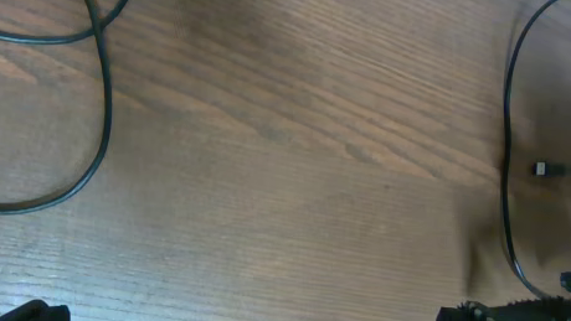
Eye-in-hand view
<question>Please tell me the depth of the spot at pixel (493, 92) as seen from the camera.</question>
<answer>Looks like 43.1 cm.</answer>
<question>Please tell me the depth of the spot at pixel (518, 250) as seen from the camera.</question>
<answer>Looks like 42.8 cm.</answer>
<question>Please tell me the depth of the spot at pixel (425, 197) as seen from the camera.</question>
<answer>Looks like 38.5 cm.</answer>
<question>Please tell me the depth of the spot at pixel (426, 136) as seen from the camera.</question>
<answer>Looks like 39.1 cm.</answer>
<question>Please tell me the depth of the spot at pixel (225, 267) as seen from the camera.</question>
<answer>Looks like 30.3 cm.</answer>
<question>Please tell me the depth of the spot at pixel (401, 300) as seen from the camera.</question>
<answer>Looks like 36.6 cm.</answer>
